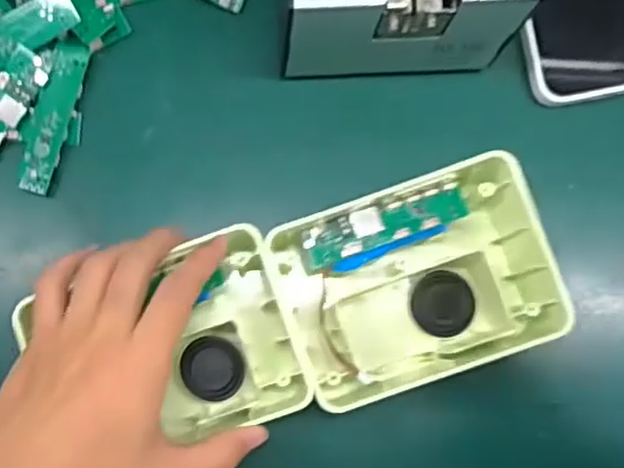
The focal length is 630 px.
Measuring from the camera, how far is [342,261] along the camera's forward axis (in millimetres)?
362

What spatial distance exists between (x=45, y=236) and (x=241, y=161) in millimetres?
131

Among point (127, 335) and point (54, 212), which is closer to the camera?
point (127, 335)

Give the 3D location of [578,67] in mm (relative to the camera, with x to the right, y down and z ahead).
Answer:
(152, -94, 411)

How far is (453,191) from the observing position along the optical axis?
0.38m

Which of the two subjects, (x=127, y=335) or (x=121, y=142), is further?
(x=121, y=142)

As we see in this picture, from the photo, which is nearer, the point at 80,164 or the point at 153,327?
the point at 153,327

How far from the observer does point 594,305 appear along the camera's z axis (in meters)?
0.40

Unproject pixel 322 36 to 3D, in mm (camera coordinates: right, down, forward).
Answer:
(3, -113, 391)

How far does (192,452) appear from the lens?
299 mm

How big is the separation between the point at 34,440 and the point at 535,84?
0.35m

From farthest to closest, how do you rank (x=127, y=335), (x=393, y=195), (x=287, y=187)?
(x=287, y=187), (x=393, y=195), (x=127, y=335)

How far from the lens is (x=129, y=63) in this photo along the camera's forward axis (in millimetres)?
398

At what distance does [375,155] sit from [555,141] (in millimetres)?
106

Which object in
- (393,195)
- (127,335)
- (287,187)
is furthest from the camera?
(287,187)

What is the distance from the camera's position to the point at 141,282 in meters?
0.30

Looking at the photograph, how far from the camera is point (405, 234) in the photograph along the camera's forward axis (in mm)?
364

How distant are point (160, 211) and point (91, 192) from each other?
45mm

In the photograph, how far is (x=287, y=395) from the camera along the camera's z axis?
1.177ft

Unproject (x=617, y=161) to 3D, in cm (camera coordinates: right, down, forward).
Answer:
(17.7, -3.9, 41.1)

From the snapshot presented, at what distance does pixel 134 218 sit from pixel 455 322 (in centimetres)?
20.5

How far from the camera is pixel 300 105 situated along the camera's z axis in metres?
0.41

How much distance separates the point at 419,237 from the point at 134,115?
0.622 feet
